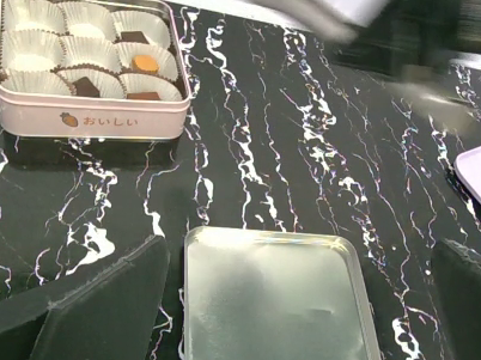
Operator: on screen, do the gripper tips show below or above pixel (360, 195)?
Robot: The gripper tips appear below pixel (360, 195) in the picture.
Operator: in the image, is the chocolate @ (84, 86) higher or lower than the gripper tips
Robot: In the image, the chocolate @ (84, 86) appears higher than the gripper tips.
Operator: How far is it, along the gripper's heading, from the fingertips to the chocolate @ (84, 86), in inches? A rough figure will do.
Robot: About 12 in, forward only.
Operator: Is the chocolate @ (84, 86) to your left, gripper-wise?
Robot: Yes
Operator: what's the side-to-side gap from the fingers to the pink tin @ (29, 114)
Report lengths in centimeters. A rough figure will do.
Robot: Roughly 26 cm left.
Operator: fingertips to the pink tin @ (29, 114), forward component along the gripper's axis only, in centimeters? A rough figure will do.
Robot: I'd say 26 cm.
